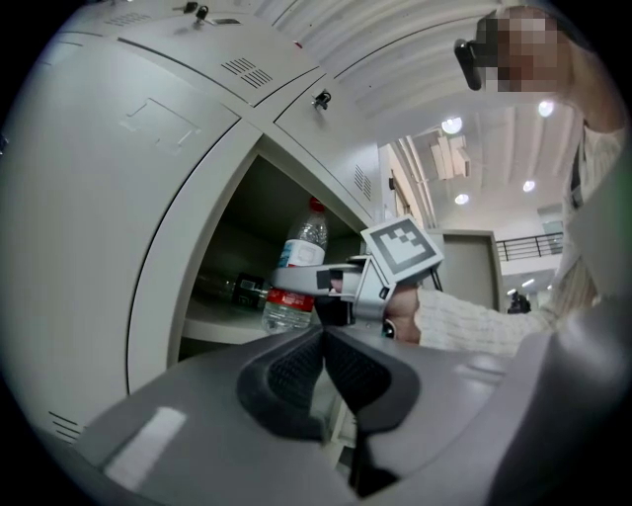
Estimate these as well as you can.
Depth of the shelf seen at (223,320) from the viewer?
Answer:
16.1 cm, roughly.
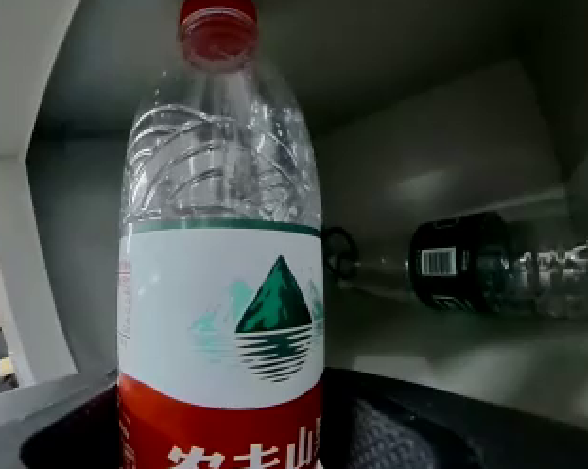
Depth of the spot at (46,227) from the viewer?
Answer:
14.1 cm, roughly.
